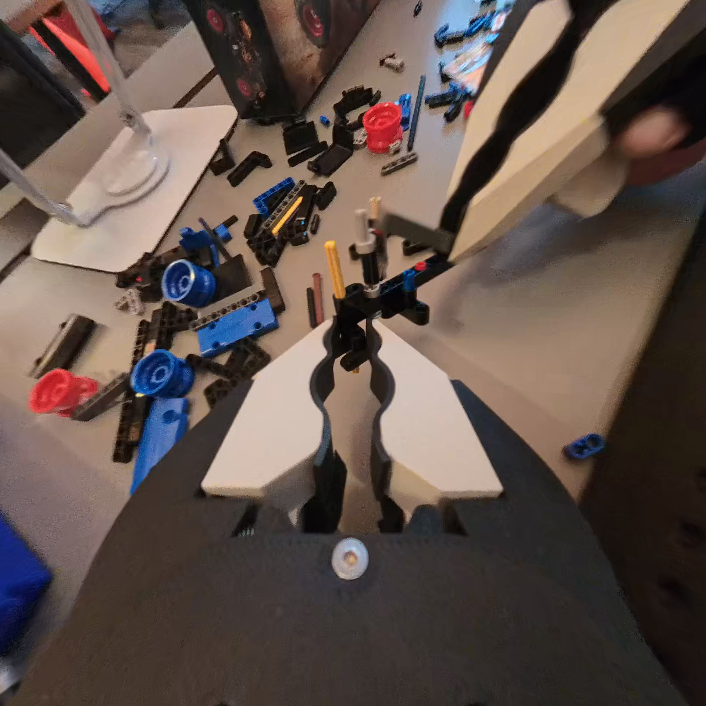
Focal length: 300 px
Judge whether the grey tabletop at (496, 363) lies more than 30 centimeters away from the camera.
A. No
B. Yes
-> A.
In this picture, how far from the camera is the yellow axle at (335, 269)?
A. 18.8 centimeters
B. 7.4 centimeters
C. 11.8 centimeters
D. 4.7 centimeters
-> C.
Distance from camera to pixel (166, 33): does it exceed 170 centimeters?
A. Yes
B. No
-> A.
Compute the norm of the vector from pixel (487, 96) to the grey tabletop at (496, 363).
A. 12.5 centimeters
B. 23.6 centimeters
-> A.
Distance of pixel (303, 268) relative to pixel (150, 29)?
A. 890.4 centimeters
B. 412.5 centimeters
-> B.
